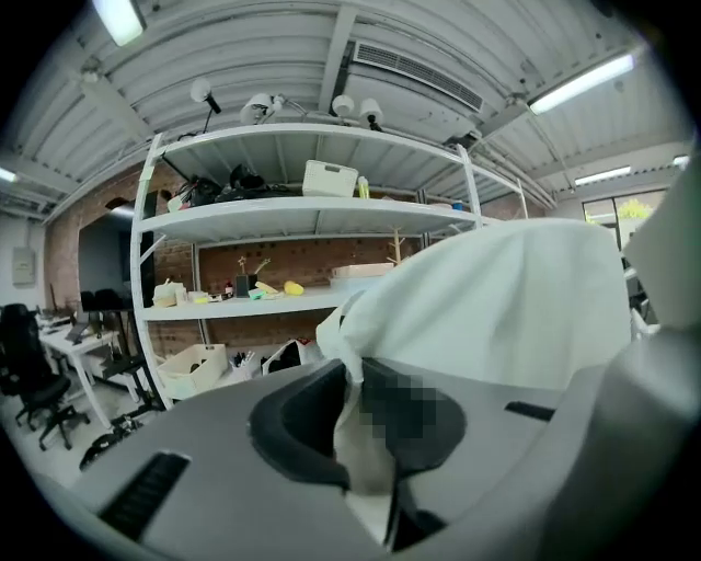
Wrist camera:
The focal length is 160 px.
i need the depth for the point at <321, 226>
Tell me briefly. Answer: It's about 103 centimeters away.
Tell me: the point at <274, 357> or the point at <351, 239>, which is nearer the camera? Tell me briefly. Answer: The point at <274, 357> is closest.
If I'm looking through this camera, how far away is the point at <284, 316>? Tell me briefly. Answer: 124 centimeters.
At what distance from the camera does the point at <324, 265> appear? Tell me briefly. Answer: 131 centimeters, roughly.
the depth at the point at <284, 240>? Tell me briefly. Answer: Roughly 122 centimeters.
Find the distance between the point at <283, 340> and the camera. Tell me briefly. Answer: Looks like 124 centimeters.
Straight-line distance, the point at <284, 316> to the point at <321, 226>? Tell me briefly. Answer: ~75 centimeters
